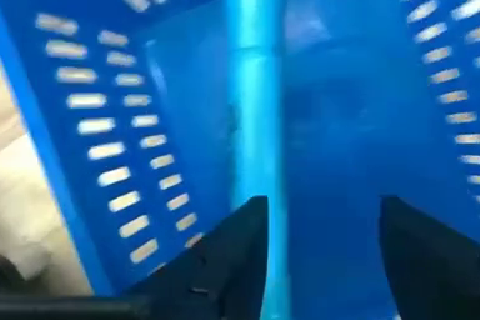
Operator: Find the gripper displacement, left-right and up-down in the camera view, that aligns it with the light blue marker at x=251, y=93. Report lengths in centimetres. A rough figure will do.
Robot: Slide 2 centimeters to the left and 3 centimeters up.
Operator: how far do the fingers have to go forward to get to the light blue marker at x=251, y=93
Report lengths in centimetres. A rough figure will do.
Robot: About 3 centimeters, forward only.
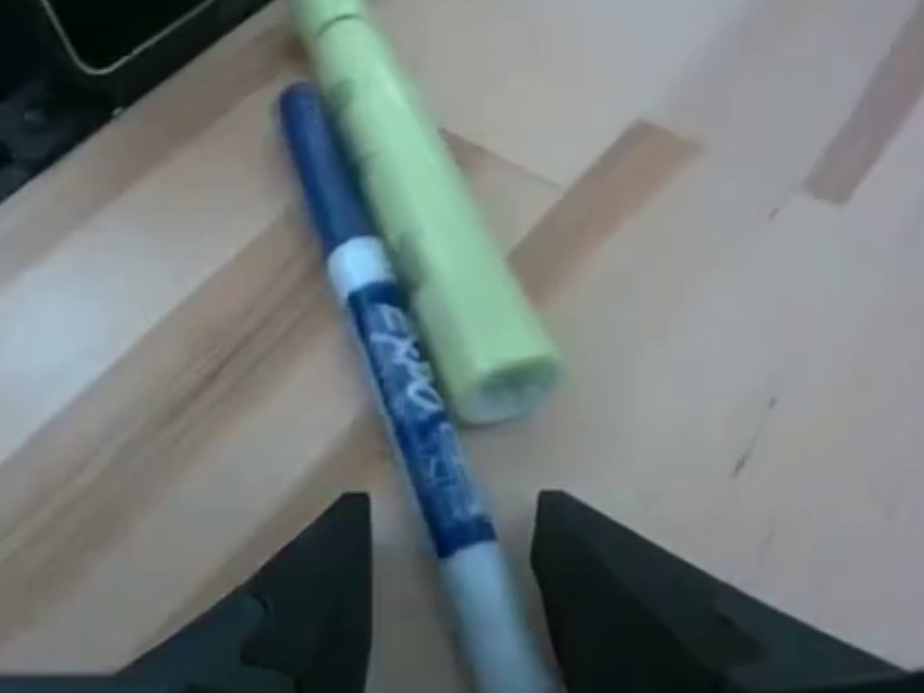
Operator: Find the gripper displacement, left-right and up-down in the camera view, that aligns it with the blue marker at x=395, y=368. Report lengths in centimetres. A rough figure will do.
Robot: Slide 1 centimeter to the left and 2 centimeters up.
